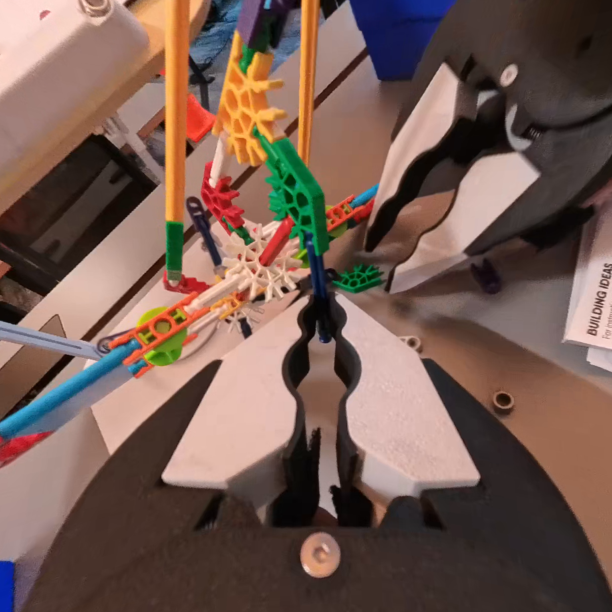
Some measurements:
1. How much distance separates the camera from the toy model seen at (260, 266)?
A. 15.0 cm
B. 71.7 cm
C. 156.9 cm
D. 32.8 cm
A. 15.0 cm
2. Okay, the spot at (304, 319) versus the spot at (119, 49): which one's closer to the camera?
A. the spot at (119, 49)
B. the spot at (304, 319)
B. the spot at (304, 319)
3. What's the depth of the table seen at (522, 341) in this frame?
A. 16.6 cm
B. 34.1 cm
A. 16.6 cm
